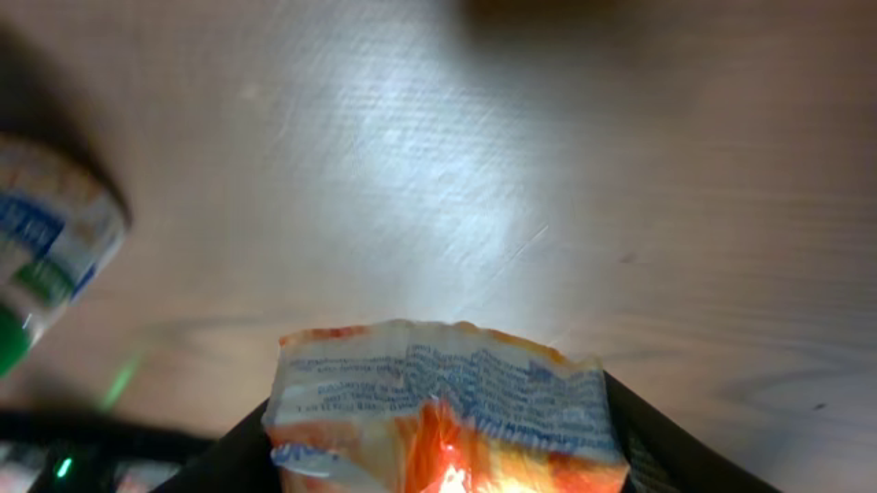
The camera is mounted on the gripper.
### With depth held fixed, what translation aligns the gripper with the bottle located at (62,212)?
14.4 cm to the left; 1.2 cm up.

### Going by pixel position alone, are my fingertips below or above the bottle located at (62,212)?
Below.

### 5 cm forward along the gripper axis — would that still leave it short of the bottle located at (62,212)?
Yep.

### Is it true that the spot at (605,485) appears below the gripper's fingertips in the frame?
Yep.

